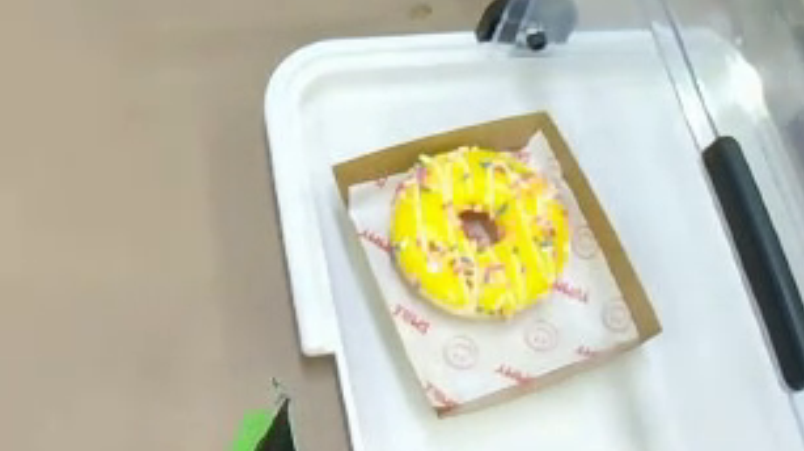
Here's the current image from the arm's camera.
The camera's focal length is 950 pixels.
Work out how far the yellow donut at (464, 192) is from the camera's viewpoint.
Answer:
19.3 in
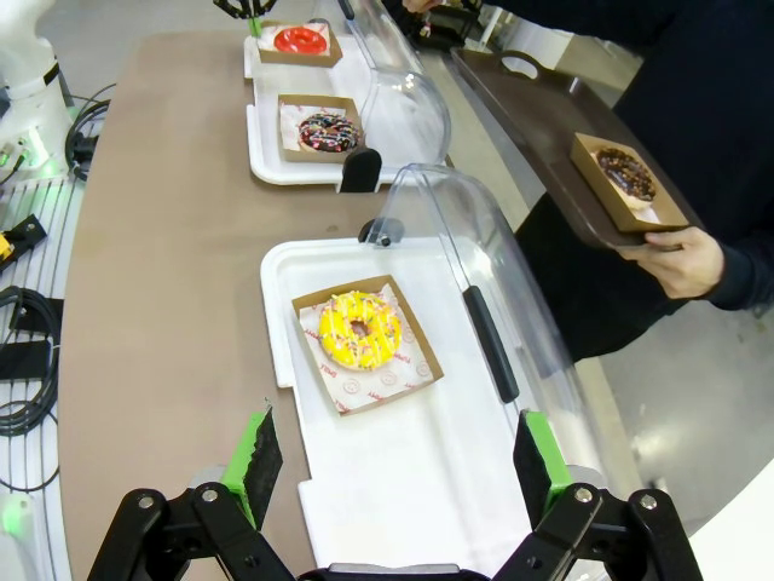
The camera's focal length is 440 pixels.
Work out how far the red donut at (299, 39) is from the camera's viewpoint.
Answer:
25.8 in
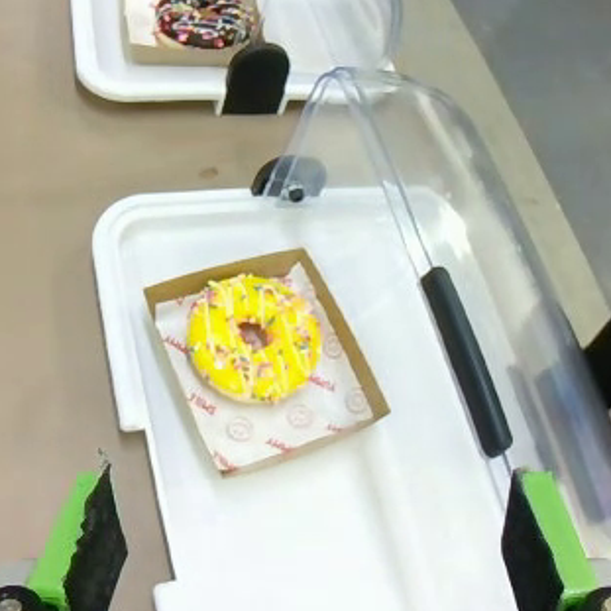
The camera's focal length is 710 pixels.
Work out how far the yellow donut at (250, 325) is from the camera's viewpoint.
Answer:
19.2 in
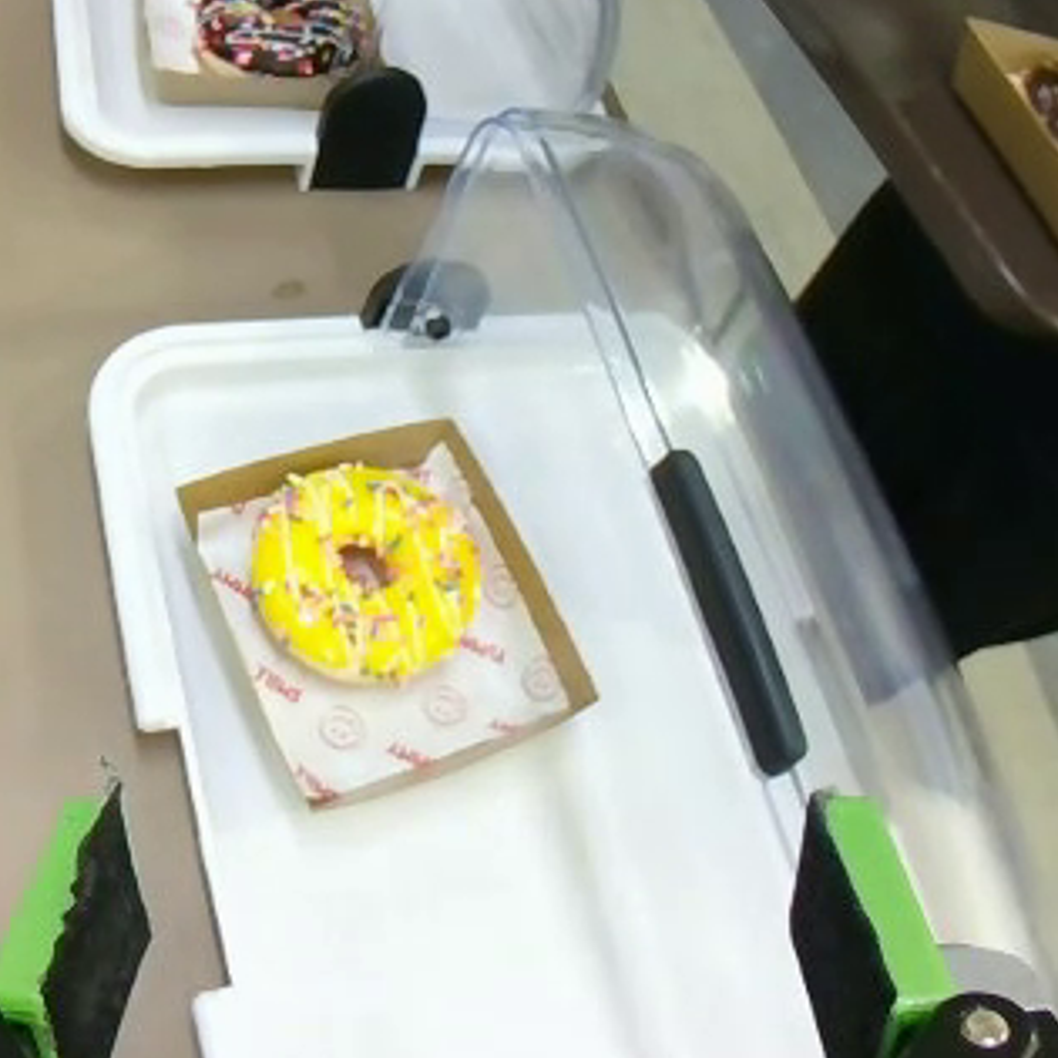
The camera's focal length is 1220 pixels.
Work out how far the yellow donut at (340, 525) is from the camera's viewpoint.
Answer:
19.2 in
